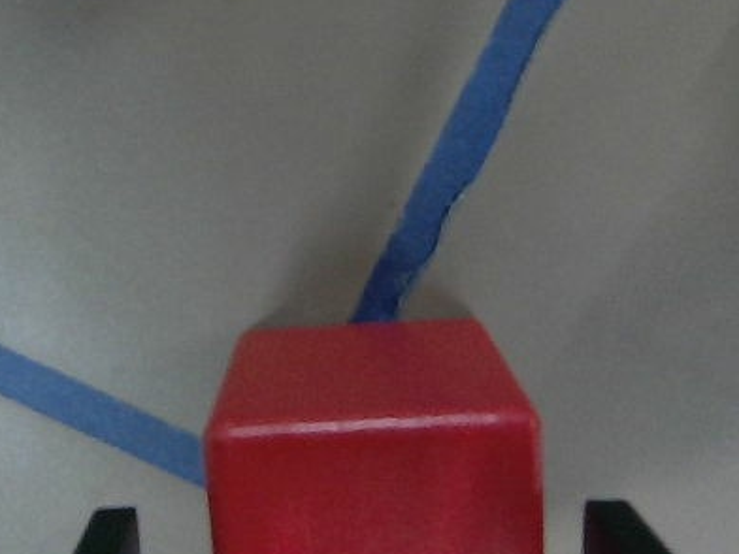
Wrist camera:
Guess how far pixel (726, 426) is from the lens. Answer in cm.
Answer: I'd estimate 18.2 cm.
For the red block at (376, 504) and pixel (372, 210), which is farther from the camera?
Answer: Pixel (372, 210), it's more distant.
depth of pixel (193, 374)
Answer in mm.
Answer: I'd say 178 mm.
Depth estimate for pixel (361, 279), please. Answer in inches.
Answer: Estimated at 6.8 in.
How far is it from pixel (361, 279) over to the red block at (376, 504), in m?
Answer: Around 0.055 m, point to point.
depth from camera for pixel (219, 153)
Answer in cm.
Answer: That's 16.7 cm.
